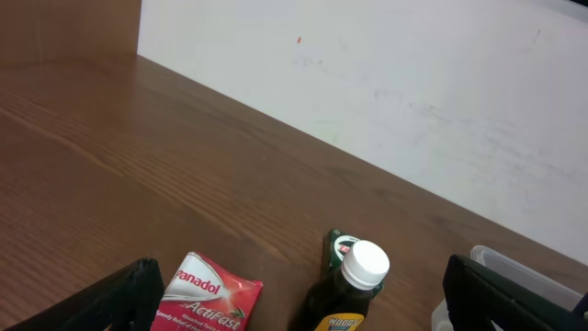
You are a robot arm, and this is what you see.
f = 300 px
What advance is still needed to bring the fingertips level with the white cap?
[1] 0.17 m
[2] 0.35 m
[3] 0.08 m
=> [3] 0.08 m
Which direction along each gripper axis, and how far, to get the fingertips on the small dark bottle?
[1] left: 0.03 m; down: 0.11 m; forward: 0.08 m
[2] right: 0.03 m; up: 0.11 m; forward: 0.08 m
[3] right: 0.03 m; down: 0.11 m; forward: 0.08 m
[4] left: 0.03 m; up: 0.11 m; forward: 0.08 m
=> [3] right: 0.03 m; down: 0.11 m; forward: 0.08 m
The gripper needs to line up with the white cap; what side-to-side move does that take?
[1] right: 0.05 m
[2] left: 0.05 m
=> [1] right: 0.05 m
